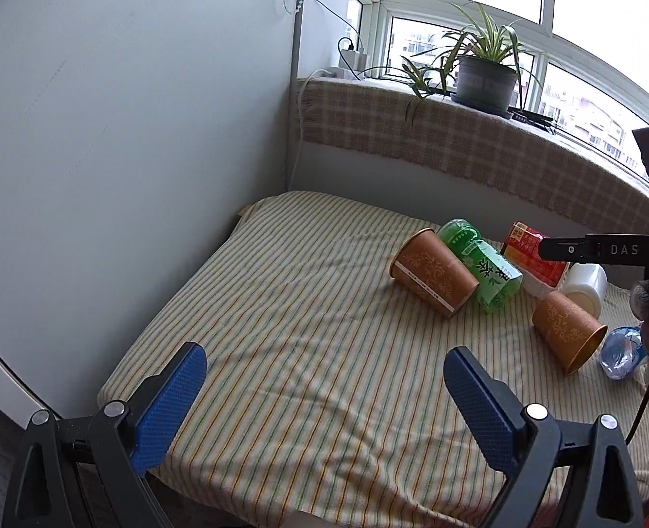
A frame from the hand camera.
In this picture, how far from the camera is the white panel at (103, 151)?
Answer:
0.216 meters.
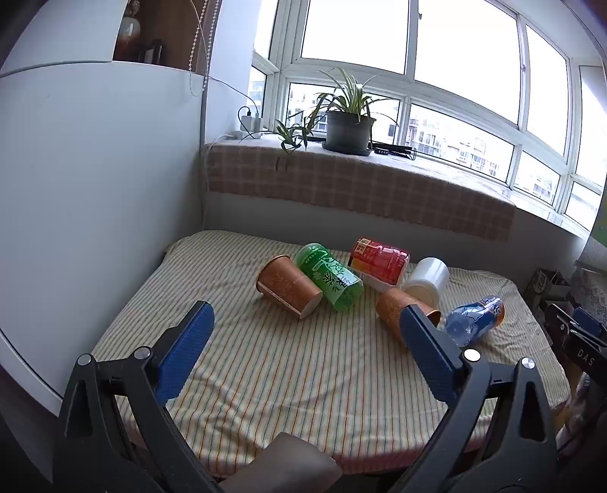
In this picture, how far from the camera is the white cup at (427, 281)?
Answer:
0.330 meters.
